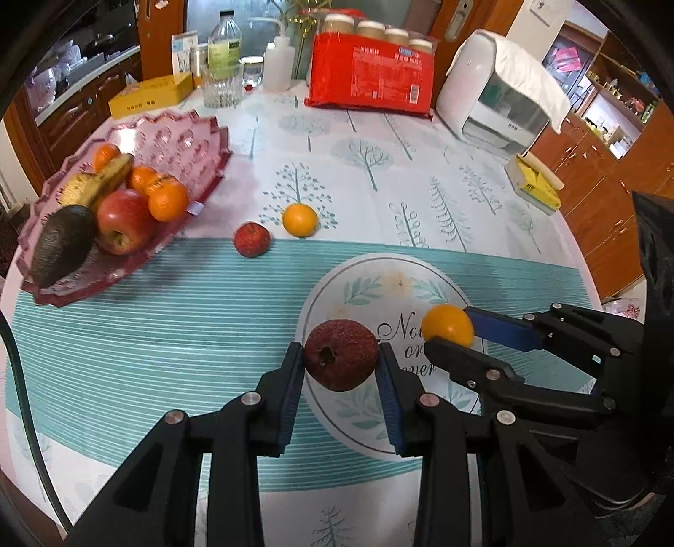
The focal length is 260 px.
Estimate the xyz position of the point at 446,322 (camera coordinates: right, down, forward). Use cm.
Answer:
(6.3, 2.7, 13.8)

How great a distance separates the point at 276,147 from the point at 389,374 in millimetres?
345

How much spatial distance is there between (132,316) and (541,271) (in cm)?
56.3

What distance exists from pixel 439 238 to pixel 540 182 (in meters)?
0.375

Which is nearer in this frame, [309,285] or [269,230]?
[309,285]

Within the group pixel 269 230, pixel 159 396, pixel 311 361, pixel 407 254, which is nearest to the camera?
pixel 311 361

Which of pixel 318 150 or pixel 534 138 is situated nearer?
pixel 318 150

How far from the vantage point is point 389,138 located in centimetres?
41.7

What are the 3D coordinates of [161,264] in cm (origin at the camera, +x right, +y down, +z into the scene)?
(-17.3, -1.1, 21.4)

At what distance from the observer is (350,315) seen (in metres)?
0.233

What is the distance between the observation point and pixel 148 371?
0.165m

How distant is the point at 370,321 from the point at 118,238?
0.250 meters

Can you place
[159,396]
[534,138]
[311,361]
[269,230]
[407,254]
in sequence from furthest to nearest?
1. [534,138]
2. [407,254]
3. [269,230]
4. [159,396]
5. [311,361]

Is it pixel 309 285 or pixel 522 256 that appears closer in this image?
pixel 309 285

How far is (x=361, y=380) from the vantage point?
0.353ft

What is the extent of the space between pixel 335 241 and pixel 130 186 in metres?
0.243

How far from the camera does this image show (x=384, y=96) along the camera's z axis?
42.7 centimetres

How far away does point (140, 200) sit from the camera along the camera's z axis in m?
0.181

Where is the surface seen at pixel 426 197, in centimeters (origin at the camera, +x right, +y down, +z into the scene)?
(12.9, -11.0, 34.8)

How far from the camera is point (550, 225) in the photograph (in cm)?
44.0

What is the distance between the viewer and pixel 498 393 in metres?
0.084

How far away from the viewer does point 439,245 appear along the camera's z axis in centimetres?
30.5

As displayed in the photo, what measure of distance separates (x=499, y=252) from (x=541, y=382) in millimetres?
199
